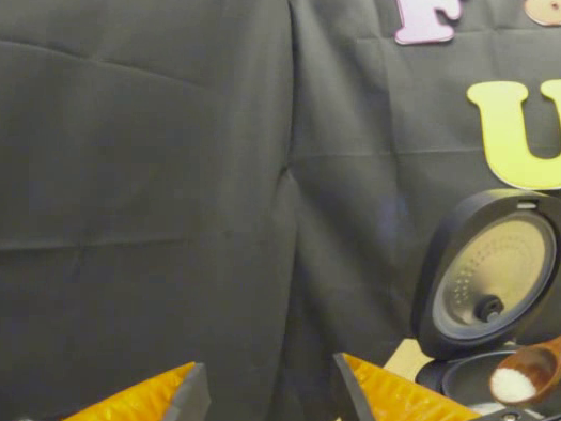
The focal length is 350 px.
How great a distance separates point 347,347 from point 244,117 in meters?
0.833

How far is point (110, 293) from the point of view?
590 millimetres

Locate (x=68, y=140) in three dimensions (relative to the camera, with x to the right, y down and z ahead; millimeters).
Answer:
(-393, -144, 535)

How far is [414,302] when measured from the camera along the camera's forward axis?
1.387 ft

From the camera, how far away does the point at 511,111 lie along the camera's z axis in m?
0.722

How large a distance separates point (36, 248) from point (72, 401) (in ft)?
1.183

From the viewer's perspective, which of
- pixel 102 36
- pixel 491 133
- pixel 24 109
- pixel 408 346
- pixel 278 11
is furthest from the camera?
pixel 278 11

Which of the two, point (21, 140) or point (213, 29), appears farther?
point (213, 29)

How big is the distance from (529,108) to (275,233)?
825mm

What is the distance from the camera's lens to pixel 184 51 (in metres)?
0.748

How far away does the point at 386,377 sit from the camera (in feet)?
0.418

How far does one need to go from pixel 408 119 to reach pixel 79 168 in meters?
0.833

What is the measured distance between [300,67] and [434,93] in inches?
17.92

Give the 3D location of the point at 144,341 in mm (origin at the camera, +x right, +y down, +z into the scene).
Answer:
(-283, 318, 633)

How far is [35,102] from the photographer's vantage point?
0.473 metres

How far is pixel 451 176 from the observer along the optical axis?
81.7 centimetres

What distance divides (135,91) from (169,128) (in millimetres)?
126

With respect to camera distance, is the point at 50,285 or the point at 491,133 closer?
the point at 50,285

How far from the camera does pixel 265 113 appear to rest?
963mm

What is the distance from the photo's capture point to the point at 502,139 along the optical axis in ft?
2.421

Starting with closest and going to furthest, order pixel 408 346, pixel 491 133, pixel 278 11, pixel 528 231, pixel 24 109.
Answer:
pixel 528 231, pixel 24 109, pixel 491 133, pixel 408 346, pixel 278 11

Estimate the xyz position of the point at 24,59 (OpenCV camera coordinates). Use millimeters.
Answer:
(-475, -312, 439)

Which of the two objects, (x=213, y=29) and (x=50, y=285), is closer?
(x=50, y=285)
